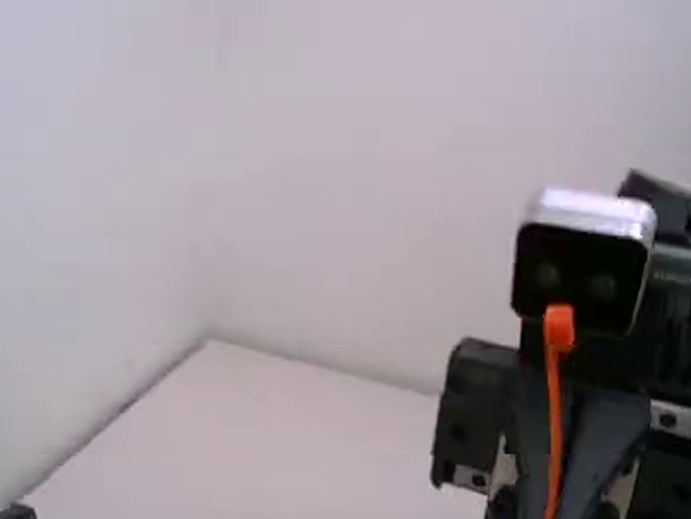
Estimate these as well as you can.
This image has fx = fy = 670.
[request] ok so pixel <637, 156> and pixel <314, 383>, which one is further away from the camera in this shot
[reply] Pixel <314, 383>.
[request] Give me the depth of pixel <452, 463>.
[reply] 27.0 cm.
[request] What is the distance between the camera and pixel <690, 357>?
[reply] 28.9 cm.
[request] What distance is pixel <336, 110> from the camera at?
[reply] 93.1 cm.
